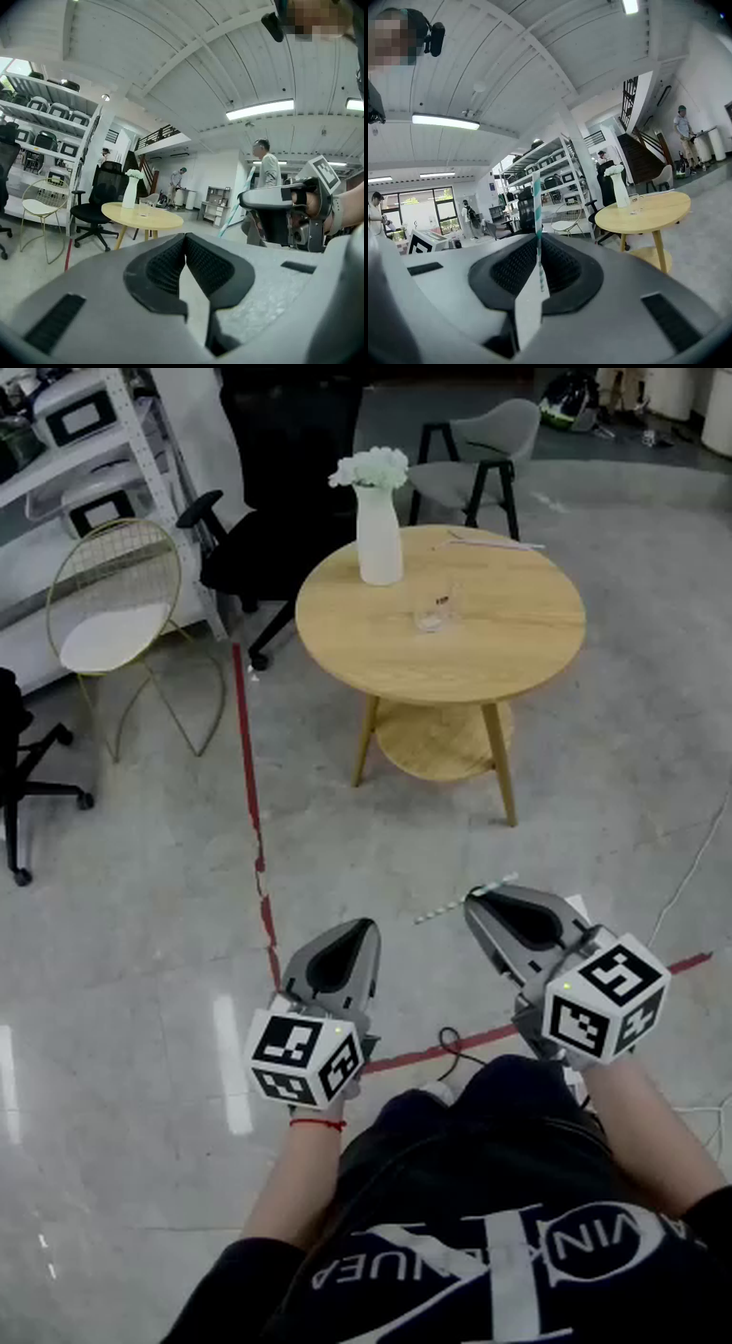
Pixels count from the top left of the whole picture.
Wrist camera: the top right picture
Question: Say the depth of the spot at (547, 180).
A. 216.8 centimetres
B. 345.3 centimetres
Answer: A

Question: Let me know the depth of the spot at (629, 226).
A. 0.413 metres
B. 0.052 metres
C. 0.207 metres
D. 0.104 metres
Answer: A

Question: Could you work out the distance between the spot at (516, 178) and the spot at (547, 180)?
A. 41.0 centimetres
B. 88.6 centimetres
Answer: B

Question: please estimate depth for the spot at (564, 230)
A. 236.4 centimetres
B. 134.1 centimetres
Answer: B

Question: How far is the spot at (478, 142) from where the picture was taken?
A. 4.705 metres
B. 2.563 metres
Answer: B

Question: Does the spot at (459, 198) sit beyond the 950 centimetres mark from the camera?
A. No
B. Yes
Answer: A

